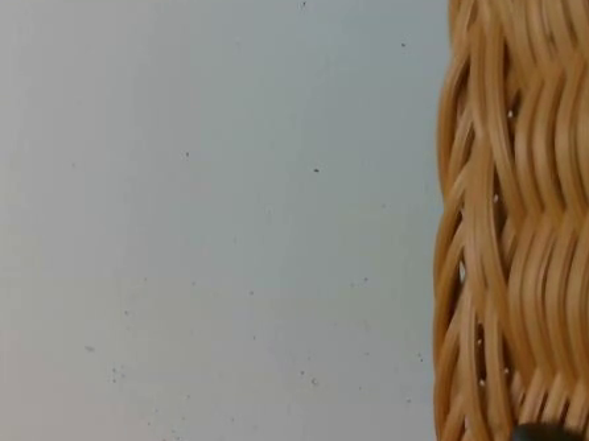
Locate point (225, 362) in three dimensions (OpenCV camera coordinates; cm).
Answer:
(-2.6, 5.3, 29.8)

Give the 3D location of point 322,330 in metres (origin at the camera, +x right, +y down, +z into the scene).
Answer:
(0.011, 0.043, 0.311)

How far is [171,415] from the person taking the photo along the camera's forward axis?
290 mm

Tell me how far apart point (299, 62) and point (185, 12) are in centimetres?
4.6

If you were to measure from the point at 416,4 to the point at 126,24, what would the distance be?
0.120m

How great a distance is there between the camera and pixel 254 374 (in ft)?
0.988

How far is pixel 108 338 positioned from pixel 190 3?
12.6 cm

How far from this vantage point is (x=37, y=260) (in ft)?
0.912

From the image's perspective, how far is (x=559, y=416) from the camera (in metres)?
0.119

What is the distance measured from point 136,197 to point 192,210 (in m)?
0.021

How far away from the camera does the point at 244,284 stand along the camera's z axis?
302mm

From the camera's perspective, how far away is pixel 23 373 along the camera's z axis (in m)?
0.274

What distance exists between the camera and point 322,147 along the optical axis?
0.316 m

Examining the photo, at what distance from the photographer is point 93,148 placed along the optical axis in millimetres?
288

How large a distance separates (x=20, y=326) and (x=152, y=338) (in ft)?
0.146

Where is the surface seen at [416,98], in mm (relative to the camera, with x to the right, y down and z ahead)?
(50, -50, 333)

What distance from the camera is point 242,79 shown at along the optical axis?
1.010ft

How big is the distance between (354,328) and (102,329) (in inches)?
3.79
